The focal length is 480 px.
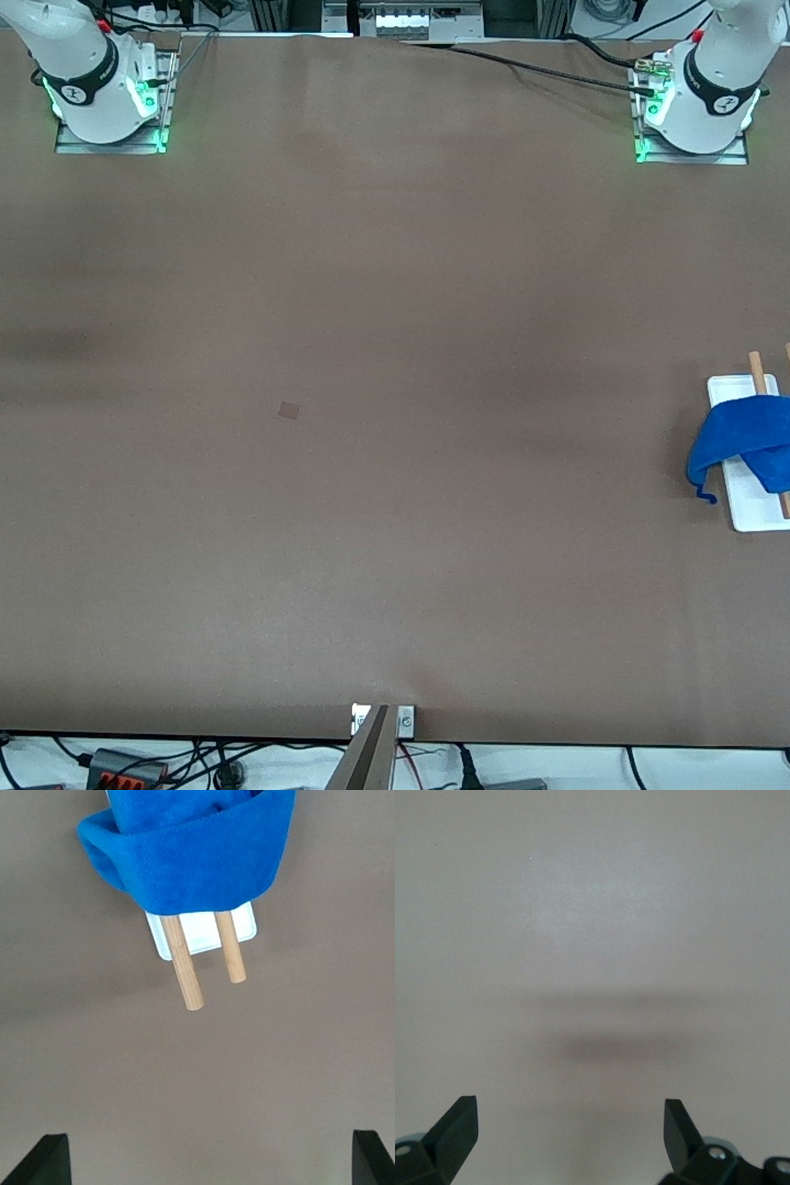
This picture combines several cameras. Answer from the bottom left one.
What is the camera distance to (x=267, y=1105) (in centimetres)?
60.1

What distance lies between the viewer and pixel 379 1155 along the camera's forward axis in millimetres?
129

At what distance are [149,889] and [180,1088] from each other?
1.011 ft

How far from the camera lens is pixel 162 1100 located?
23.23 inches

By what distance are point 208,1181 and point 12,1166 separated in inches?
9.64

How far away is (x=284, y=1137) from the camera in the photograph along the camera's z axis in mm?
625

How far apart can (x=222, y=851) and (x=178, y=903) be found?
0.169 feet

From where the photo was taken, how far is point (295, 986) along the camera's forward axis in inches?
21.06

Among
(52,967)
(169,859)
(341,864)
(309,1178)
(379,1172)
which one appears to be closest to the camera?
(379,1172)

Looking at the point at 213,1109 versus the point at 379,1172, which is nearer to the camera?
the point at 379,1172

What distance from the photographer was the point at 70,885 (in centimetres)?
47.8

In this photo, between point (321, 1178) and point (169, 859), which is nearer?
point (169, 859)

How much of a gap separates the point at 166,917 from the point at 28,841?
7.40 inches

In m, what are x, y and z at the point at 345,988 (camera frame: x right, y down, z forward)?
(0.171, 0.002, 0.538)

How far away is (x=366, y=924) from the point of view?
19.98 inches

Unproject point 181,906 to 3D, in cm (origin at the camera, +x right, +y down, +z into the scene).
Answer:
(-1.1, -6.1, 35.5)

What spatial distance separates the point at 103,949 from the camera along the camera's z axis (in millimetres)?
507

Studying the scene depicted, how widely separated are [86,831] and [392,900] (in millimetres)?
323

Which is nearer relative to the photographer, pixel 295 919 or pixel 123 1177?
pixel 295 919

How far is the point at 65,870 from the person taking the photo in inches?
18.60

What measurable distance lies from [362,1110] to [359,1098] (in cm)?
2.1

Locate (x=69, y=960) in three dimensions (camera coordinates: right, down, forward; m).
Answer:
(-0.132, -0.029, 0.511)

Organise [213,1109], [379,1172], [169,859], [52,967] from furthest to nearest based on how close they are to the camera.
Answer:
[213,1109] > [52,967] > [169,859] > [379,1172]
